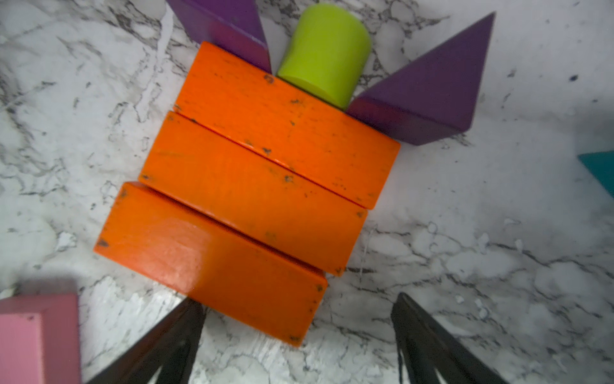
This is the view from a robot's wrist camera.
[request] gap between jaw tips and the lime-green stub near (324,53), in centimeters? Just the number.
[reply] 10.1
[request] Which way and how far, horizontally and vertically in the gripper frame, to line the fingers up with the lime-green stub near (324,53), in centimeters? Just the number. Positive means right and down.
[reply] (0.8, -9.4)
